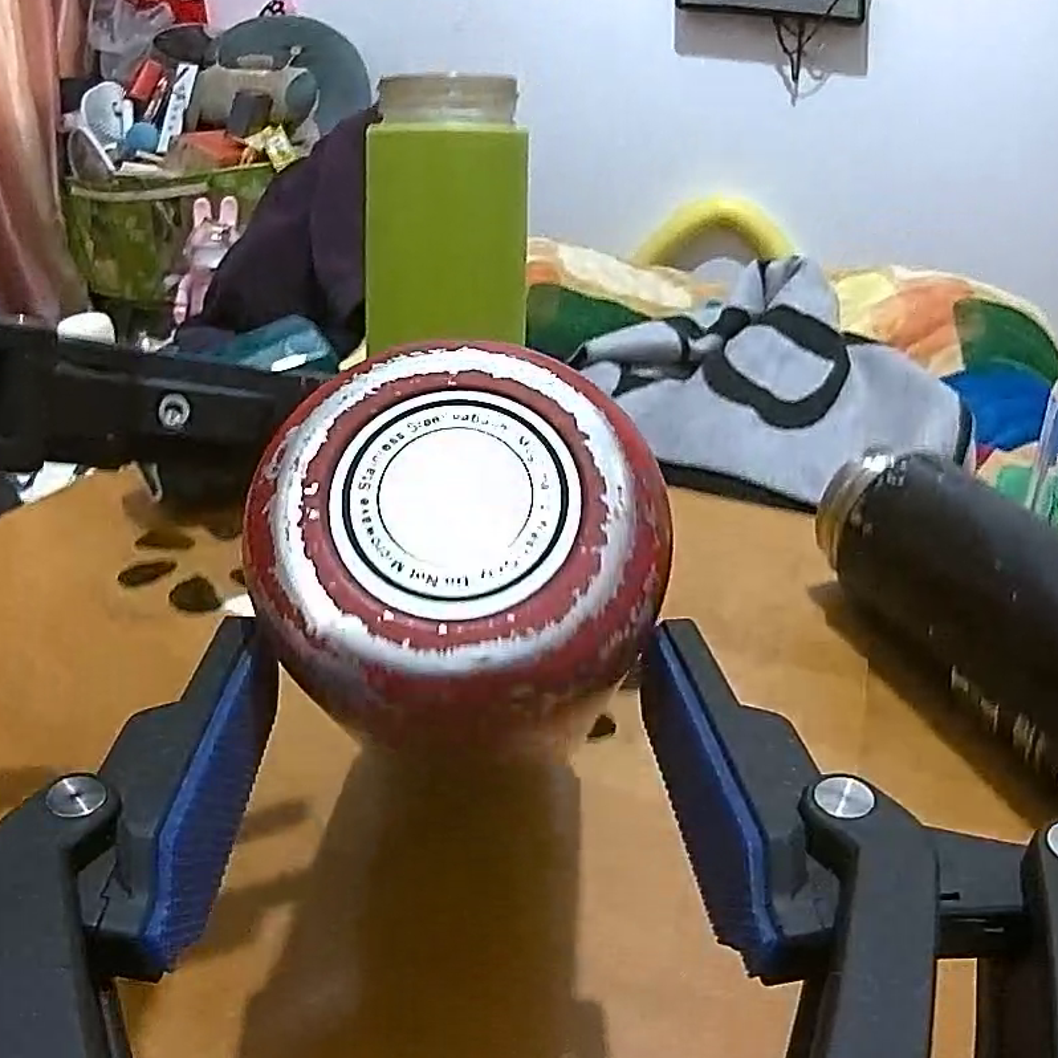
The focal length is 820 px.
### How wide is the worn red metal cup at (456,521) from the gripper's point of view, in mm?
56

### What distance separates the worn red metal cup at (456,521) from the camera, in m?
0.102

